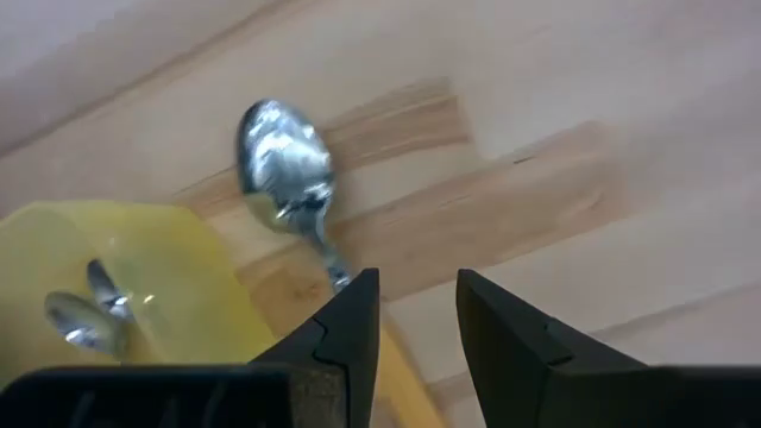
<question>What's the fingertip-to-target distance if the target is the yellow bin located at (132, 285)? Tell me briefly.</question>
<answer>From the fingertips, the distance to the yellow bin located at (132, 285) comes to 9.4 cm.</answer>
